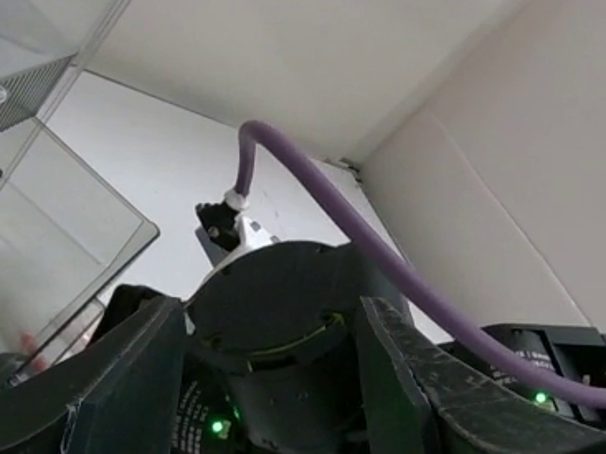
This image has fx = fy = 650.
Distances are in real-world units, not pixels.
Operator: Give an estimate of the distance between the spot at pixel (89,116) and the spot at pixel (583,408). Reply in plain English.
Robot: The distance from the spot at pixel (89,116) to the spot at pixel (583,408) is 52.9 centimeters.
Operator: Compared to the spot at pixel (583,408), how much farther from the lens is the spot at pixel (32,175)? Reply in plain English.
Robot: The front-to-back separation from the spot at pixel (583,408) back to the spot at pixel (32,175) is 16.9 centimeters.
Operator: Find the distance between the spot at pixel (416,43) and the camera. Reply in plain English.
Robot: The camera sees the spot at pixel (416,43) at a depth of 89.8 centimeters.
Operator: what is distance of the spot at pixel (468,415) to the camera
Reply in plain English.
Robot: The range from the camera to the spot at pixel (468,415) is 7.9 centimeters.
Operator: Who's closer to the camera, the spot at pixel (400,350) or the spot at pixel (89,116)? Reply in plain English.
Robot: Looking at the spot at pixel (400,350) and the spot at pixel (89,116), what sits nearer the lens is the spot at pixel (400,350).
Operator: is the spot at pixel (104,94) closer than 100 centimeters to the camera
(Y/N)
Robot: Y
